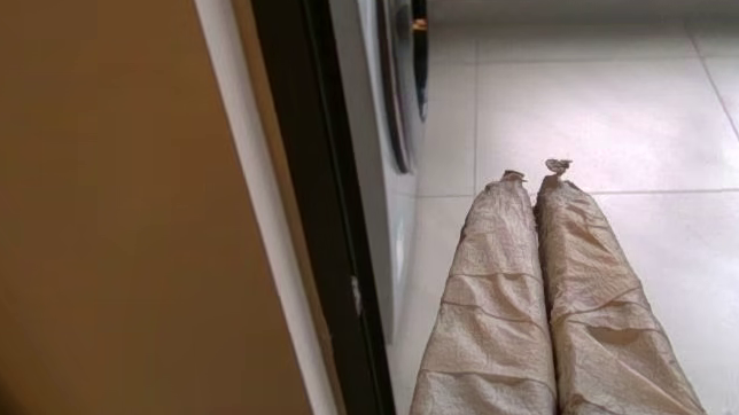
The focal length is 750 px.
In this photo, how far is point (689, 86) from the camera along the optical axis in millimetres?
1816

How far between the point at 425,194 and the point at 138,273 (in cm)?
107.2

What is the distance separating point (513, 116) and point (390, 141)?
2.668 feet

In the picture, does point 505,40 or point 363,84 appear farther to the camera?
point 505,40

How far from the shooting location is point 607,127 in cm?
171.7

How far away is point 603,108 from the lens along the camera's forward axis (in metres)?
1.79

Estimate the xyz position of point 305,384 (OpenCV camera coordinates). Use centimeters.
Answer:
(-5.4, 15.5, 66.2)

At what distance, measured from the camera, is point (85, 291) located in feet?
2.00

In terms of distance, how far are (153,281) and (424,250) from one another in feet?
3.05

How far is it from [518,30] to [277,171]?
1680mm

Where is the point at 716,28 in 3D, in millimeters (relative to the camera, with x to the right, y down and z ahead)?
(980, -509, 2036)

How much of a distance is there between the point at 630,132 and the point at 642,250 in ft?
1.35

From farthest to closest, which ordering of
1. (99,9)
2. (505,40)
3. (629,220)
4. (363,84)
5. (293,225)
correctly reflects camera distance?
(505,40) > (629,220) > (363,84) > (293,225) > (99,9)

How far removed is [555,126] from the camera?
5.748ft

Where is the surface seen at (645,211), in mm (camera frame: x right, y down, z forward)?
(561, 7, 1473)

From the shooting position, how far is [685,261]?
52.95 inches

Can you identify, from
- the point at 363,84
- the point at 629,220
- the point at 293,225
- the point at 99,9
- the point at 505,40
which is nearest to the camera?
the point at 99,9

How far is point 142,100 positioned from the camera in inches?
19.50

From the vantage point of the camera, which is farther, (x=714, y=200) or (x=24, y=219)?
(x=714, y=200)

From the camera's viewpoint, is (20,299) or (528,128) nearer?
(20,299)

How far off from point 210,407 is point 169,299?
0.14 meters

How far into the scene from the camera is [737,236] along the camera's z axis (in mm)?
1382

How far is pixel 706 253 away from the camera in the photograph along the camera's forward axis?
1.35 meters
